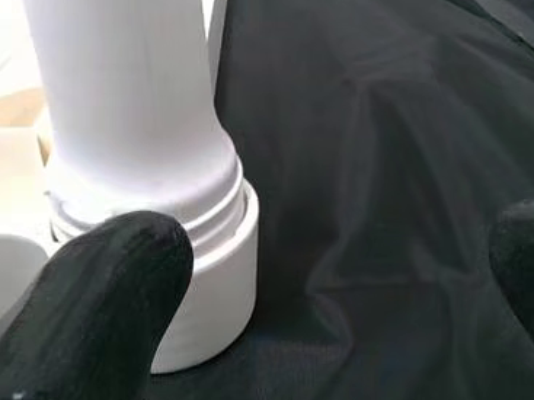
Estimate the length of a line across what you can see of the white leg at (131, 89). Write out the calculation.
Actual size ≈ 3.7 cm
Endpoints: (49, 104), (209, 76)
Apparent size = sqrt((209 - 49)^2 + (104 - 76)^2) = 162 px
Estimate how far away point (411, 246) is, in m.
0.190
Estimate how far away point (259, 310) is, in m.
0.168
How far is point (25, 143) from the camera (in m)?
0.169
